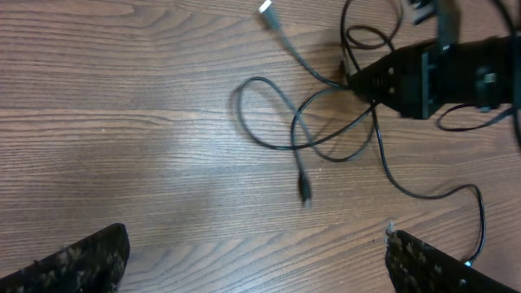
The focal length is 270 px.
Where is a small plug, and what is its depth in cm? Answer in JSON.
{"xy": [304, 186], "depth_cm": 36.0}
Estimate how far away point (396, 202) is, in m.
0.41
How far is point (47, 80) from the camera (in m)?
0.28
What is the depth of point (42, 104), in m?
0.28
